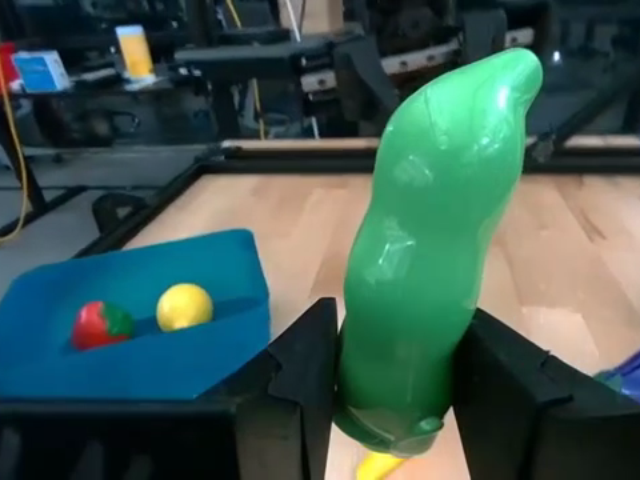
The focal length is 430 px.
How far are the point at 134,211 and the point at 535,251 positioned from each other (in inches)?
18.60

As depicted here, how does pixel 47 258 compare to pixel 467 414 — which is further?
pixel 47 258

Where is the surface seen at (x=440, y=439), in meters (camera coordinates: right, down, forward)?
(0.075, 0.123, 0.260)

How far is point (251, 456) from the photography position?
41 mm

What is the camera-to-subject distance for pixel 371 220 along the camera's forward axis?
8.3cm

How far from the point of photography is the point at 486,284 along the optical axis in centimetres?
38.9

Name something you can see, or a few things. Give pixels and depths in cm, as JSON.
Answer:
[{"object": "strawberry", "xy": [102, 324], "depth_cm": 33.3}, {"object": "green cucumber", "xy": [435, 254], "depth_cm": 7.7}, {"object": "lemon", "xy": [184, 306], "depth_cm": 34.2}]

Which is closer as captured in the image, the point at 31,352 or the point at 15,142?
the point at 31,352

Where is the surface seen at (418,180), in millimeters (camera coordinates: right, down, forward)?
(17, -10, 75)

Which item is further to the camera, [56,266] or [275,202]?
[275,202]

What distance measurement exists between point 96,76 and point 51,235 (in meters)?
1.01

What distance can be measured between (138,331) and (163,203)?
26.2 cm

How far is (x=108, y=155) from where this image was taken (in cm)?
364.6

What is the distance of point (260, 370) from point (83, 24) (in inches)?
151.36

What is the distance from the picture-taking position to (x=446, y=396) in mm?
88

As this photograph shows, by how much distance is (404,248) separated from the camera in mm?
78

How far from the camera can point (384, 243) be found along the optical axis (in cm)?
7.9

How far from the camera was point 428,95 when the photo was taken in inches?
3.08
